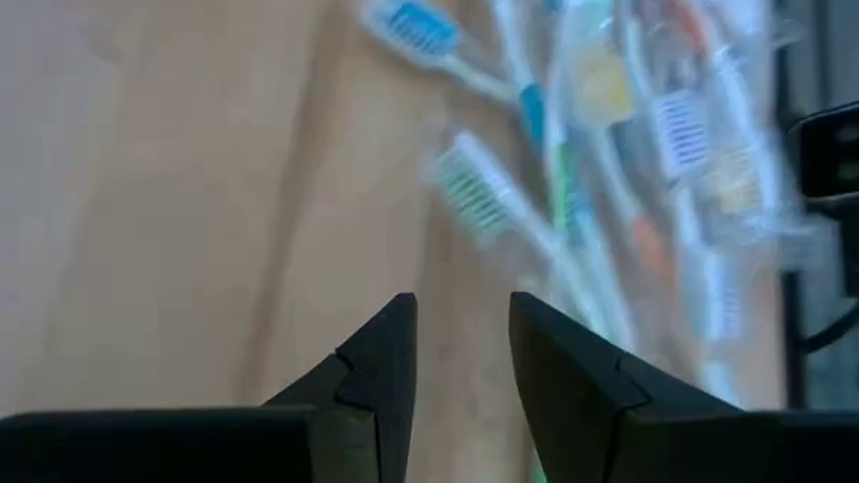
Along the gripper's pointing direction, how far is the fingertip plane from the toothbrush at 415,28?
2.9 in
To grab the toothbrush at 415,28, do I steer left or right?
left
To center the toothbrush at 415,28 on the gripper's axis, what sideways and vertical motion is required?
0.4 in left, then 2.5 in up
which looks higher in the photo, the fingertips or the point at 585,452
the fingertips
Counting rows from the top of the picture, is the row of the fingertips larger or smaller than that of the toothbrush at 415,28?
larger
